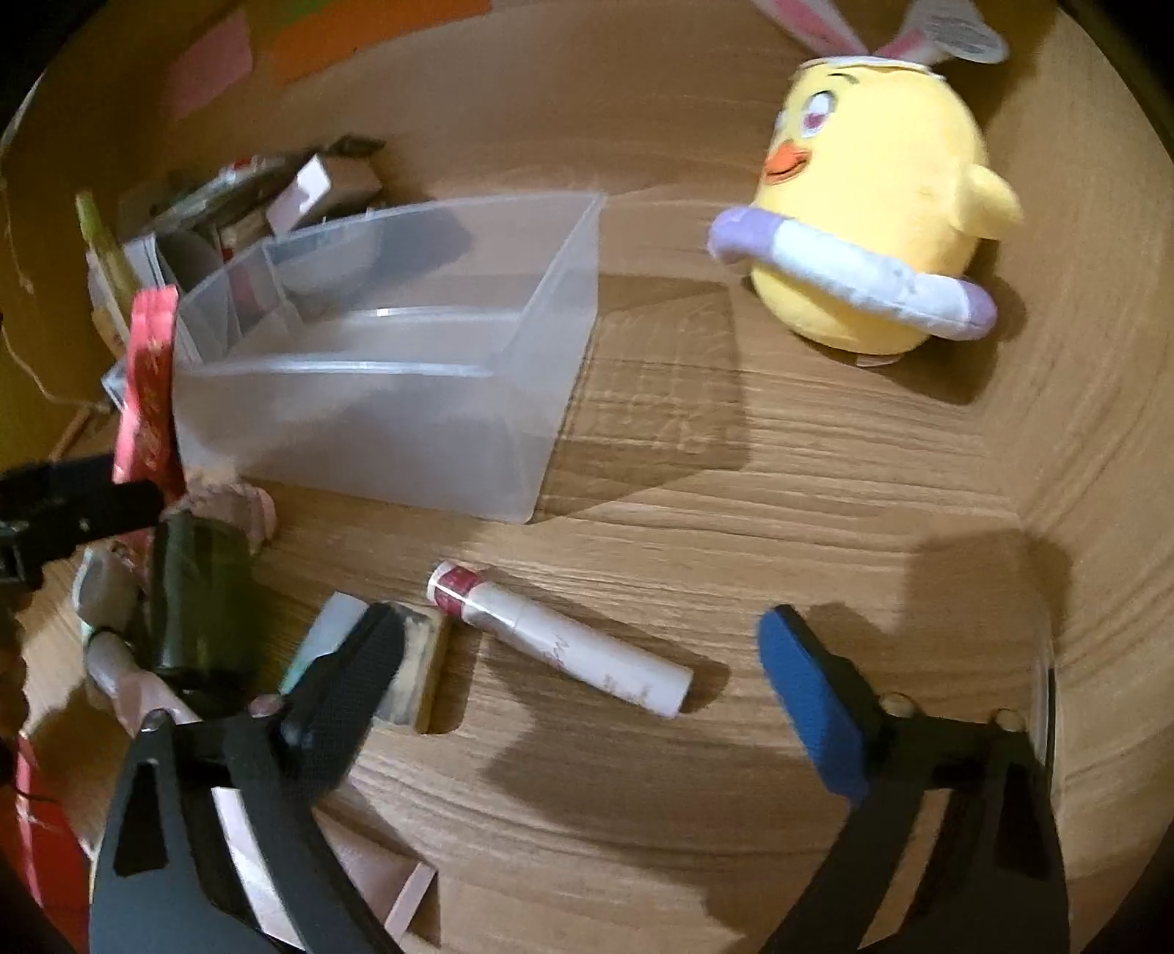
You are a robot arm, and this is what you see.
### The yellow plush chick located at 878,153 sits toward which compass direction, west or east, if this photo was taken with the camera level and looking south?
west

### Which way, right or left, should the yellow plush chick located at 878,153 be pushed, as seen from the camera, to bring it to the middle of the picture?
left

